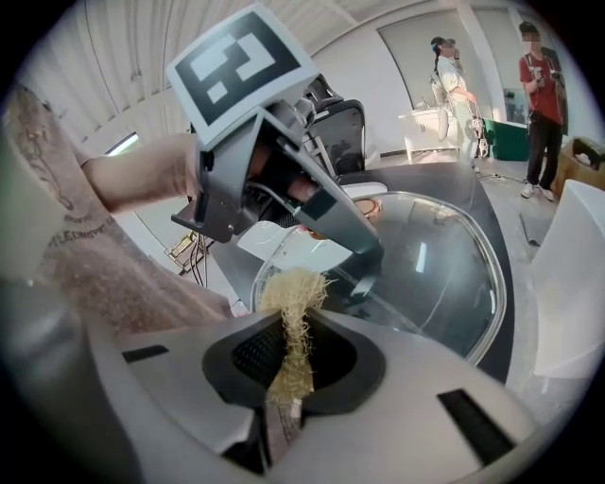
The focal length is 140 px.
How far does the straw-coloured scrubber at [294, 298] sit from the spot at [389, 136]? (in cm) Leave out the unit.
345.6
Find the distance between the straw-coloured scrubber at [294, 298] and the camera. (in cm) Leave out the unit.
7.4
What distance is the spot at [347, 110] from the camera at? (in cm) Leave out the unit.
49.0
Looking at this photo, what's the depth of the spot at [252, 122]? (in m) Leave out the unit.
0.063
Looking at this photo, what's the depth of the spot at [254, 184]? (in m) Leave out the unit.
0.102
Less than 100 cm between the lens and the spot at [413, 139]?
nope
